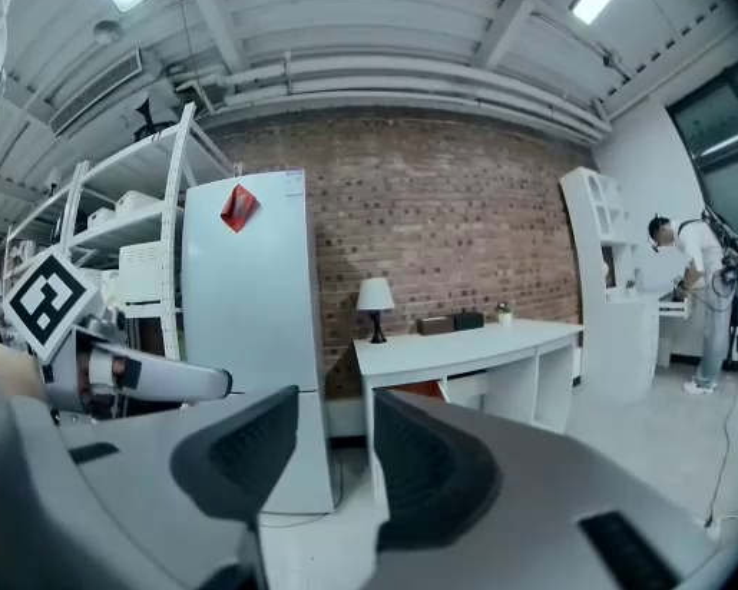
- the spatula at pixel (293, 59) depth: not visible
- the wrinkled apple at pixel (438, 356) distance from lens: no wrinkled apple in view
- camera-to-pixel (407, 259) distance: 141.4 cm
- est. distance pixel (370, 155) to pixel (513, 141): 145.1 cm
